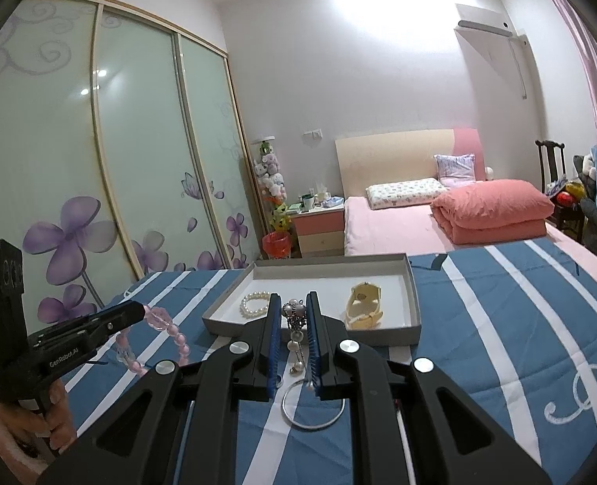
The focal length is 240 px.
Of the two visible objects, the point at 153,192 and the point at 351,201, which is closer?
the point at 153,192

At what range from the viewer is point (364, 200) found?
2.052 m

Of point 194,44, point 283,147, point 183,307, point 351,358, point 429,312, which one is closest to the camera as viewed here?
point 351,358

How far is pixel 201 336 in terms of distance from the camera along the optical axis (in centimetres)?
36.9

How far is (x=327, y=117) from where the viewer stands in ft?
6.795

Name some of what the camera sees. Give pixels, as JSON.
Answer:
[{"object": "silver bangle", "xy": [314, 410]}]

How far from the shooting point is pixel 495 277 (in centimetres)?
32.9

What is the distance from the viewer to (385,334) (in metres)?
0.269

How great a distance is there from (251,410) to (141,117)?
1483 mm

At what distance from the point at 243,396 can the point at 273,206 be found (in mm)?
2336

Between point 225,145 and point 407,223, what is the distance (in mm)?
1610

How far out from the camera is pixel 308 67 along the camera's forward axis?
190.7 centimetres

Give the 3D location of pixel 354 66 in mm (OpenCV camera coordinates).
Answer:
(545, -1662, 1816)

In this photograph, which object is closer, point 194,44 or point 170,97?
point 170,97

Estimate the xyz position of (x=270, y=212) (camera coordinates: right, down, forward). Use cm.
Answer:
(-27.7, -29.9, 241.3)

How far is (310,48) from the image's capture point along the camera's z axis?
5.954 ft

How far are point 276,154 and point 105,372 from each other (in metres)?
2.306

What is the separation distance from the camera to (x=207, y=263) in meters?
1.617
